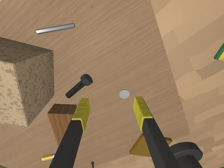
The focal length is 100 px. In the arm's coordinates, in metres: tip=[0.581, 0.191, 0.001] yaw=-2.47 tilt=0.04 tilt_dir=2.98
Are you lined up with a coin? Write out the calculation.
Coin: at (124, 94)
Spot straight below the gripper: (110, 84)
Gap right in the picture ≈ 0.023 m
Gap up in the picture ≈ -0.019 m
Picture right, in the arm's axes = (cos(yaw), sin(yaw)) = (cos(-2.47), sin(-2.47)) = (-0.783, -0.622)
Picture up, in the arm's axes = (-sin(yaw), cos(yaw)) = (0.622, -0.783)
Move = gap right * picture right + gap up * picture up = 0.023 * (-0.783, -0.622) + (-0.019) * (0.622, -0.783) = (-0.030, 0.001) m
Goal = tip + move = (0.581, 0.191) + (-0.030, 0.001) = (0.551, 0.192) m
Length of the move = sqrt((-0.030)^2 + 0.001^2) = 0.030 m
Lined up (within 0.02 m)? 0.030 >= 0.02, so no
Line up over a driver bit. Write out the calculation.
Driver bit: at (55, 28)
Spot straight below the gripper: (110, 84)
Gap right in the picture ≈ -0.062 m
Gap up in the picture ≈ 0.078 m
Picture right, in the arm's axes = (cos(yaw), sin(yaw)) = (cos(-2.47), sin(-2.47)) = (-0.783, -0.622)
Picture up, in the arm's axes = (-sin(yaw), cos(yaw)) = (0.622, -0.783)
Move = gap right * picture right + gap up * picture up = -0.062 * (-0.783, -0.622) + 0.078 * (0.622, -0.783) = (0.097, -0.023) m
Goal = tip + move = (0.581, 0.191) + (0.097, -0.023) = (0.678, 0.168) m
Length of the move = sqrt(0.097^2 + (-0.023)^2) = 0.100 m
Already lined up (within 0.02 m)? 0.100 >= 0.02, so no
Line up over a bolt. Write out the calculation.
Bolt: at (84, 81)
Spot straight below the gripper: (110, 84)
Gap right in the picture ≈ -0.036 m
Gap up in the picture ≈ 0.014 m
Picture right, in the arm's axes = (cos(yaw), sin(yaw)) = (cos(-2.47), sin(-2.47)) = (-0.783, -0.622)
Picture up, in the arm's axes = (-sin(yaw), cos(yaw)) = (0.622, -0.783)
Move = gap right * picture right + gap up * picture up = -0.036 * (-0.783, -0.622) + 0.014 * (0.622, -0.783) = (0.037, 0.011) m
Goal = tip + move = (0.581, 0.191) + (0.037, 0.011) = (0.618, 0.202) m
Length of the move = sqrt(0.037^2 + 0.011^2) = 0.039 m
Already lined up (within 0.02 m)? 0.039 >= 0.02, so no
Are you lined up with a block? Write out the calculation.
Block: at (61, 119)
Spot straight below the gripper: (110, 84)
Gap right in the picture ≈ -0.083 m
Gap up in the picture ≈ -0.049 m
Picture right, in the arm's axes = (cos(yaw), sin(yaw)) = (cos(-2.47), sin(-2.47)) = (-0.783, -0.622)
Picture up, in the arm's axes = (-sin(yaw), cos(yaw)) = (0.622, -0.783)
Move = gap right * picture right + gap up * picture up = -0.083 * (-0.783, -0.622) + (-0.049) * (0.622, -0.783) = (0.035, 0.090) m
Goal = tip + move = (0.581, 0.191) + (0.035, 0.090) = (0.616, 0.281) m
Length of the move = sqrt(0.035^2 + 0.090^2) = 0.097 m
Lined up (within 0.02 m)? 0.097 >= 0.02, so no
